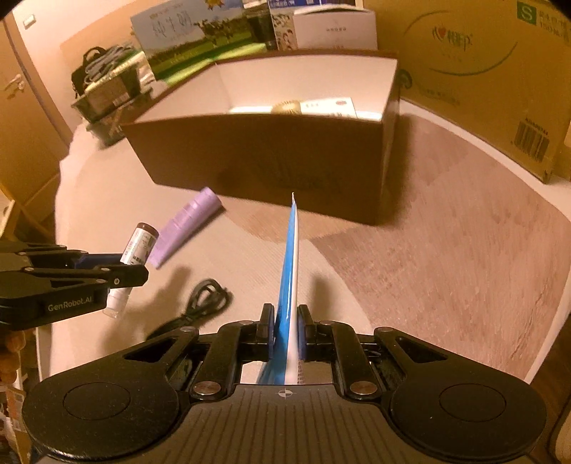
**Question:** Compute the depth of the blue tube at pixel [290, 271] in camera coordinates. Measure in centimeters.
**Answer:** 13.2 cm

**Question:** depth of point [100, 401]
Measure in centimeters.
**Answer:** 4.3 cm

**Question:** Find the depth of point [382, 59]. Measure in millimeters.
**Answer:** 302 mm

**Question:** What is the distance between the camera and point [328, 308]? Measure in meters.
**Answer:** 0.224 m

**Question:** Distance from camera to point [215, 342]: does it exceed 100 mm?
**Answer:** no

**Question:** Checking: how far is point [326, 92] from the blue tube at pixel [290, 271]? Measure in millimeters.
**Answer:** 380 mm

